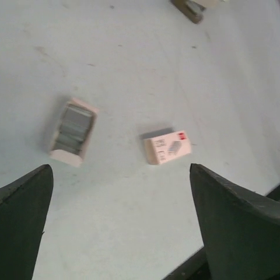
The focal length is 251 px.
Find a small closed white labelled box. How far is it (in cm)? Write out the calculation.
Location: (168, 146)
Edges: (164, 134), (170, 160)
Span in pixels = √((170 - 164)² + (160 - 134)²) = 27 px
Real span ≈ 3.0 cm
Depth = focal length × real span / span in pixels = 251 × 3.0 / 27 = 27.9 cm
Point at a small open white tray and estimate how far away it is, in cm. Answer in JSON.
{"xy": [65, 155], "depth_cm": 22.3}
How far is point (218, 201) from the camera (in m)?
0.107
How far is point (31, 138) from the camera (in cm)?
23.0
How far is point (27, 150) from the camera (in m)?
0.225
